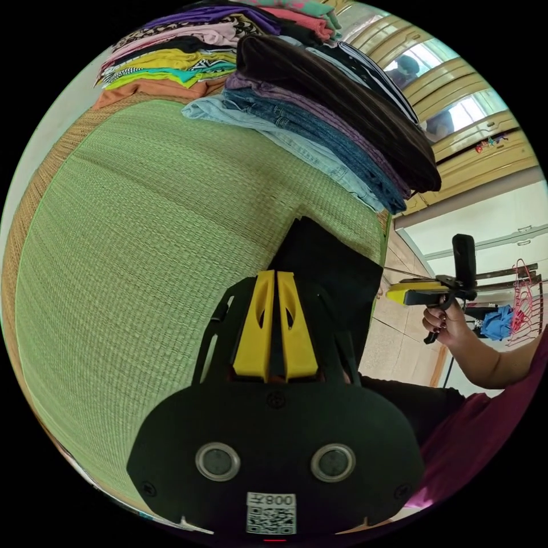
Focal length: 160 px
- closest to lens, the spot at (201, 283) or the spot at (250, 143): The spot at (201, 283).
- viewer distance to the spot at (313, 259): 32 centimetres.
- the spot at (141, 331) distance from viewpoint: 23 centimetres.
- the spot at (289, 181) to the spot at (141, 331) straight line: 47 centimetres.
- the spot at (198, 272) z-depth: 28 centimetres.
- the spot at (289, 181) distance to camera: 36 centimetres.
- the spot at (363, 217) camera distance: 43 centimetres.
